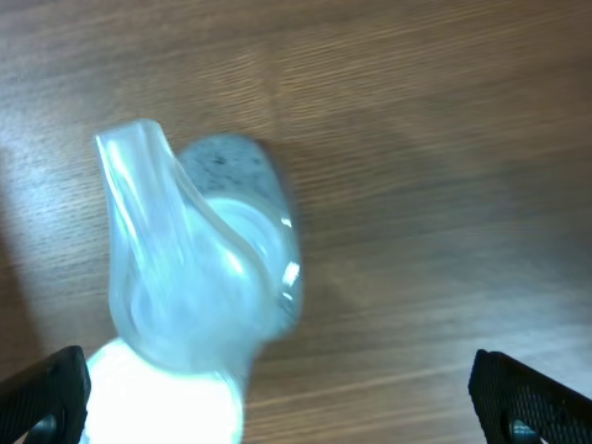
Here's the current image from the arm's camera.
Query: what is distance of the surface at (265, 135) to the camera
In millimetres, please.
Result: 240
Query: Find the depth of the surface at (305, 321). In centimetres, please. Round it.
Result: 26
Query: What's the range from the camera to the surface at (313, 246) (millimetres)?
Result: 250
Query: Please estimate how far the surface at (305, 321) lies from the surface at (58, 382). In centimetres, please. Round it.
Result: 19
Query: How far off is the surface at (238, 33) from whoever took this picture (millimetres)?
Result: 232
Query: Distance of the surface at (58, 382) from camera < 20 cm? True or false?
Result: True.
